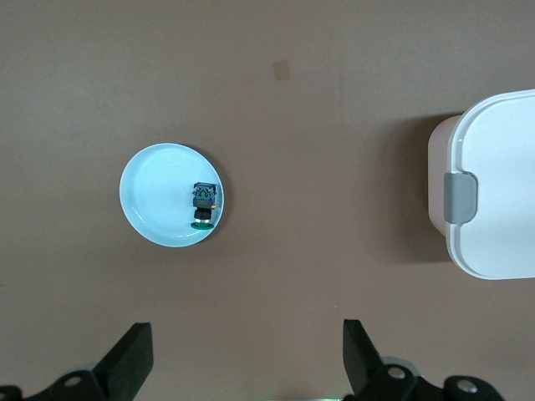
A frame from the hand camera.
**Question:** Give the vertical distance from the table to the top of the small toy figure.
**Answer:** 32 millimetres

